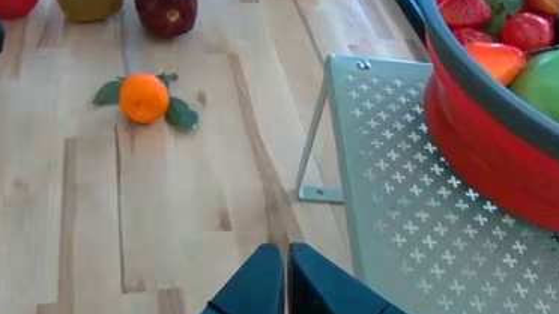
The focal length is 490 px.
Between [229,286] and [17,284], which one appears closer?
[229,286]

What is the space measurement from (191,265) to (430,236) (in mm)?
185

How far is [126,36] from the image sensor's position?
520 millimetres

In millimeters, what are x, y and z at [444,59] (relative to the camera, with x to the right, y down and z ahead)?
(72, -42, 222)

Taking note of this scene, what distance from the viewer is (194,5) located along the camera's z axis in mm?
512

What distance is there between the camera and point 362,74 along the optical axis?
32.0cm

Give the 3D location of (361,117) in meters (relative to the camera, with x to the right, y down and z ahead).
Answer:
(0.047, -0.022, 0.293)

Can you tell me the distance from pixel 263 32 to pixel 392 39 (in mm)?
154

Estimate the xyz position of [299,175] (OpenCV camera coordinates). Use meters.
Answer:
(0.016, 0.015, 0.403)

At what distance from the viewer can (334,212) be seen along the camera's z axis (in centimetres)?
41.2

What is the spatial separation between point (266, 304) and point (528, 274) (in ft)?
0.669

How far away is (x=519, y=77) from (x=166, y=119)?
0.303 metres

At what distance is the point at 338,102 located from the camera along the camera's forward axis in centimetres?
30.0

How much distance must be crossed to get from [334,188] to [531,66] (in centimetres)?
21.5

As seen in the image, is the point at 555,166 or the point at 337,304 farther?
the point at 555,166

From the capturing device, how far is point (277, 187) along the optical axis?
421 mm

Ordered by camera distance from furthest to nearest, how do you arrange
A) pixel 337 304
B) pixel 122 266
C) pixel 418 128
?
pixel 122 266 > pixel 418 128 > pixel 337 304

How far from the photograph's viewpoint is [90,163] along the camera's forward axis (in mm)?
404

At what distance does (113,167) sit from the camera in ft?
1.328

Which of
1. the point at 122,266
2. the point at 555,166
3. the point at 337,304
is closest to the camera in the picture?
the point at 337,304

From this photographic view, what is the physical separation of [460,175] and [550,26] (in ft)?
0.282

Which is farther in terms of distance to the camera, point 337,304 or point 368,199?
point 368,199

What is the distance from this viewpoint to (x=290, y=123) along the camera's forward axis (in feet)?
1.554
